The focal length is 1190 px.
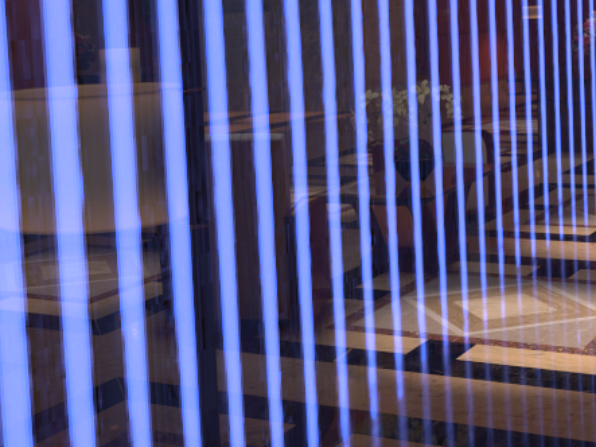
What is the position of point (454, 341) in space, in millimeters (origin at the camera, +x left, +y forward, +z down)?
(-74, 572, 55)

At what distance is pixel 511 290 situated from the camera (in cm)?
64

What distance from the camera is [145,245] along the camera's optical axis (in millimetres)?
362

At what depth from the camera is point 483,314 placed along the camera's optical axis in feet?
1.98

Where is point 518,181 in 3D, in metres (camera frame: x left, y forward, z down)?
(-0.12, 0.64, -0.02)

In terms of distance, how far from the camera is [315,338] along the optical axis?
455mm

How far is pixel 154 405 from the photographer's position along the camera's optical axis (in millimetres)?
371

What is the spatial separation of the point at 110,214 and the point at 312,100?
121 millimetres

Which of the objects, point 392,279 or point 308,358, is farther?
point 392,279

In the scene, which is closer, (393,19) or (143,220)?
(143,220)

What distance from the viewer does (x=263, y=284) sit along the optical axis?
1.38 ft

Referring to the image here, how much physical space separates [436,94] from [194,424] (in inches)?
8.6

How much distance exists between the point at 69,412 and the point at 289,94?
0.48 feet

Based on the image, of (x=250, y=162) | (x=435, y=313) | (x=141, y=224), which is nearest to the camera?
(x=141, y=224)

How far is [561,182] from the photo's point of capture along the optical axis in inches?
27.8

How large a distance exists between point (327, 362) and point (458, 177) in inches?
5.6

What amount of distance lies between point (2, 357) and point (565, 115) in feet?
1.54

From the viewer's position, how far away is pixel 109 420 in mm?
353

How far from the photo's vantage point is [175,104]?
0.37m

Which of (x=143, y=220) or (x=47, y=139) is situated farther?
(x=143, y=220)

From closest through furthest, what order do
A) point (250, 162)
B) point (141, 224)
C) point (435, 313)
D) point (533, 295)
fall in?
point (141, 224) → point (250, 162) → point (435, 313) → point (533, 295)

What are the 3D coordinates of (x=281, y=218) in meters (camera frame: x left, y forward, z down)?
(0.01, 0.43, 0.00)

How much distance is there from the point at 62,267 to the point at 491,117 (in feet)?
1.06
